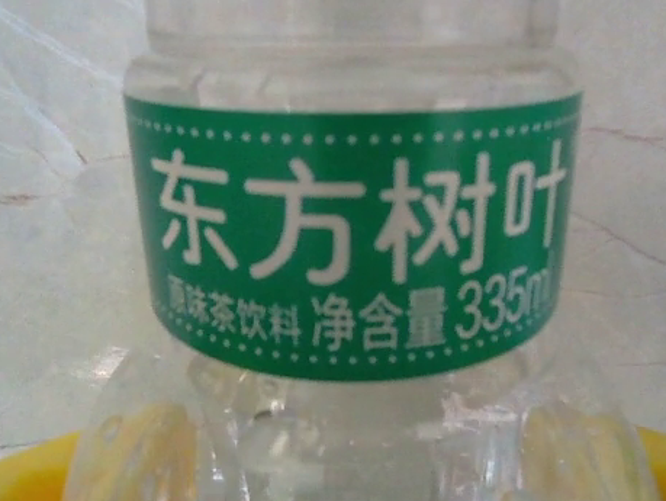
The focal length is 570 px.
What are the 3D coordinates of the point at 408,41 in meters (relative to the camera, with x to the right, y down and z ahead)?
(0.013, -0.037, 0.099)

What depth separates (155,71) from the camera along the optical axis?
3.82 inches

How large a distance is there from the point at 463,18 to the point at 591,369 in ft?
0.254

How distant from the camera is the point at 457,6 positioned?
98mm

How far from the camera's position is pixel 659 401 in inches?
4.90

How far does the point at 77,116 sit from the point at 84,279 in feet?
0.097

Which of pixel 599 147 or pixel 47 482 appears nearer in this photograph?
pixel 47 482

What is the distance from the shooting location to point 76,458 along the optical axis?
0.244 ft

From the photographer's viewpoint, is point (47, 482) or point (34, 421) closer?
point (47, 482)

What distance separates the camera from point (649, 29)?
0.334ft

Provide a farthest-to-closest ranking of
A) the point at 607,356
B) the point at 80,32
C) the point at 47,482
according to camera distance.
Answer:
the point at 607,356
the point at 80,32
the point at 47,482

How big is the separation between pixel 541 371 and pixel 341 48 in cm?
7.6

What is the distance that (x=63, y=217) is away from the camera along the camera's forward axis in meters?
0.104

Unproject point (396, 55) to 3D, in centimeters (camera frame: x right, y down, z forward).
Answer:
(1.1, -3.5, 9.9)

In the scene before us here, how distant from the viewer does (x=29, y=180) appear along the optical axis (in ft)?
0.333

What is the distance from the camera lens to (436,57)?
100 millimetres
